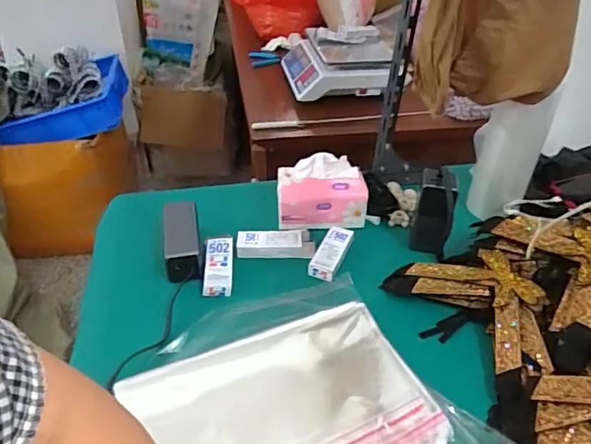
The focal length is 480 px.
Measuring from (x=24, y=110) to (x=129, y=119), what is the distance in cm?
40.5

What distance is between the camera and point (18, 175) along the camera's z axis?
152.9cm

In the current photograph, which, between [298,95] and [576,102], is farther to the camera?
[298,95]

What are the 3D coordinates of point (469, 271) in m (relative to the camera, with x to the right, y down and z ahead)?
(0.244, 0.069, 0.661)

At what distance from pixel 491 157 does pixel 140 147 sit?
5.251 ft

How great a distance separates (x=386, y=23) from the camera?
5.202 feet

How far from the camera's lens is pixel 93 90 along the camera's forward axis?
1635mm

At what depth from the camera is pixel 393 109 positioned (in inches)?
32.42

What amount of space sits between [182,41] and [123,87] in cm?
46.0

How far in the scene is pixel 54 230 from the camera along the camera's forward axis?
64.16 inches

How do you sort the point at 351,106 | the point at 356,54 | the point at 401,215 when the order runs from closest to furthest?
the point at 401,215 < the point at 351,106 < the point at 356,54

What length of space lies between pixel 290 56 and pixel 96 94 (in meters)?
0.716

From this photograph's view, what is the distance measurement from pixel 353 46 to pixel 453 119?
0.344 metres

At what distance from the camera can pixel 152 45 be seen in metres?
2.171

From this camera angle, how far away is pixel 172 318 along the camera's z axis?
662 millimetres

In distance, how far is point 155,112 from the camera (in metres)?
1.974

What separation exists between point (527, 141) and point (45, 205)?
4.759 ft

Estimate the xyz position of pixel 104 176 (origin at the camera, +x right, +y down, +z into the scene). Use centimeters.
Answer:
(-61.9, -15.0, 158.1)

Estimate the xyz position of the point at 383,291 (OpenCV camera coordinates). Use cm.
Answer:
(12.7, 9.9, 68.7)

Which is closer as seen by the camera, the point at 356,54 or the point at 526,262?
the point at 526,262

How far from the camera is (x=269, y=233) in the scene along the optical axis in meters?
0.758

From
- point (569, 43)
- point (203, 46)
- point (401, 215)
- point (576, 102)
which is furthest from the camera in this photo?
point (203, 46)

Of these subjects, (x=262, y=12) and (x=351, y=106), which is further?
(x=262, y=12)
